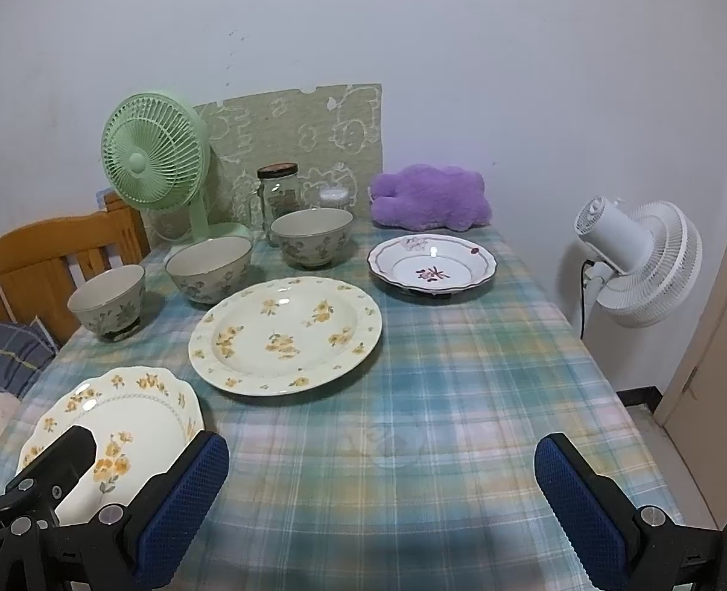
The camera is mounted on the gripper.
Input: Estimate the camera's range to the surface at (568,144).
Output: 66.9 cm, roughly.
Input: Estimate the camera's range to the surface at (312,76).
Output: 61.9 cm, roughly.
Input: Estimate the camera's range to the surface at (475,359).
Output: 36.5 cm, roughly.
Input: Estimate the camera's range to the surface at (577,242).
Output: 78.6 cm, roughly.
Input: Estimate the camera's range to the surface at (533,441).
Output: 26.8 cm, roughly.
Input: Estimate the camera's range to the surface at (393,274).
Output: 51.6 cm, roughly.
